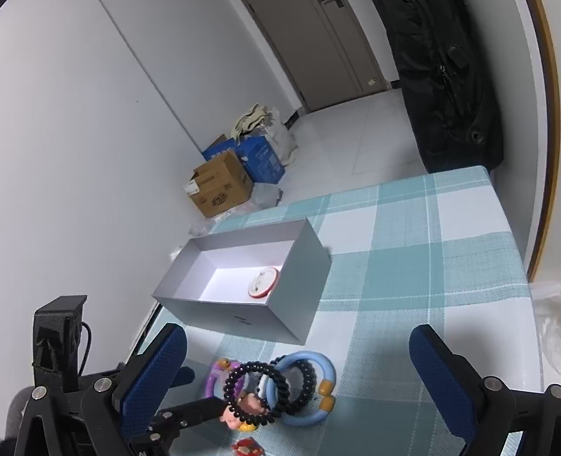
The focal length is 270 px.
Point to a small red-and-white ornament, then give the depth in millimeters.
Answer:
[246,452], 137 millimeters

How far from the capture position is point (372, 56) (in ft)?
6.202

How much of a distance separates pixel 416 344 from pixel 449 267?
13.8 centimetres

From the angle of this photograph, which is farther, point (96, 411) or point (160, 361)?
point (160, 361)

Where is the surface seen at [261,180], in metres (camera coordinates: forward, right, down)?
(1.432, -0.102, -0.258)

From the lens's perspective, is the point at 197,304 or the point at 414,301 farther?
the point at 197,304

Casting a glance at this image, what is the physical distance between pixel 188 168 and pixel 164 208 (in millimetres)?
279

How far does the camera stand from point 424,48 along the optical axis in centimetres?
28.0

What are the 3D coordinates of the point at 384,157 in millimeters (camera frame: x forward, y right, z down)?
(1229, 509, -359)

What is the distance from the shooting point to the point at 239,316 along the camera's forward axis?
0.696ft

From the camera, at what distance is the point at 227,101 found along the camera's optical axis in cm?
168.7

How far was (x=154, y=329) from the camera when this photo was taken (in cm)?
34.1

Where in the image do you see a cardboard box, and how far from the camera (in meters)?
(218, 184), 1.215 meters

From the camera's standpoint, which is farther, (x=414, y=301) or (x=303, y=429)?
(x=414, y=301)

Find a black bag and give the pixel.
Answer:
[440,59]

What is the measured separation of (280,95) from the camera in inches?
91.06

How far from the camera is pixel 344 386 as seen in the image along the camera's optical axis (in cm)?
16.5

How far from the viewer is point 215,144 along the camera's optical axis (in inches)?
60.40

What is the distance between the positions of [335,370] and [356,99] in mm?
2506

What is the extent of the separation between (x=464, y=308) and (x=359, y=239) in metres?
0.139
